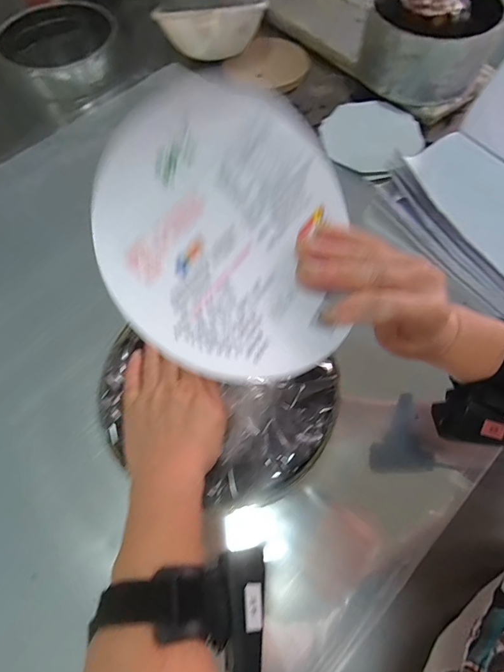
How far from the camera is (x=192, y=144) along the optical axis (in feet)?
0.674

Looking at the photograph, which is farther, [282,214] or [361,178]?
[361,178]

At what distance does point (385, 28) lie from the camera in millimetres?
541

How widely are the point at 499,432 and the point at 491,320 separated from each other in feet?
0.284

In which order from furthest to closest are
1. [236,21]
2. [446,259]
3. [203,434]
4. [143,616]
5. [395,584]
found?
1. [236,21]
2. [446,259]
3. [395,584]
4. [203,434]
5. [143,616]

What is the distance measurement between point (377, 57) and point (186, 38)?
279 mm

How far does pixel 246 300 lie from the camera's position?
21.5cm

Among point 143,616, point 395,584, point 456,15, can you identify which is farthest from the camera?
point 456,15

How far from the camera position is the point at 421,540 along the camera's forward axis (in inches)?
15.83

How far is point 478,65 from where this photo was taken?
0.532 meters

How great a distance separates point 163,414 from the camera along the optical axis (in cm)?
27.9

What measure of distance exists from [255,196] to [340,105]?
19.24 inches

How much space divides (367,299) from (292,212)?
0.244 ft

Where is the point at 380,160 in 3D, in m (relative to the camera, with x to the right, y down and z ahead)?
(0.178, -0.235, 0.537)

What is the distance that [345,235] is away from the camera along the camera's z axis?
24.5cm

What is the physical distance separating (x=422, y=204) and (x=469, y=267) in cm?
9.7

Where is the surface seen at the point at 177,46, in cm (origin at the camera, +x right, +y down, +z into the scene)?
(-11.5, -44.3, 63.5)

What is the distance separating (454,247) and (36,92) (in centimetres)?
68.2

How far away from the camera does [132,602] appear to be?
18.7 cm

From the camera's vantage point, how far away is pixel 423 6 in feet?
1.794

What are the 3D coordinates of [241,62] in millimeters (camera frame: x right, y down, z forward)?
(-15, -453, 680)

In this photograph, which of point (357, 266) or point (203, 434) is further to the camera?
point (203, 434)

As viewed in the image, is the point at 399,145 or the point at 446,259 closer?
the point at 446,259
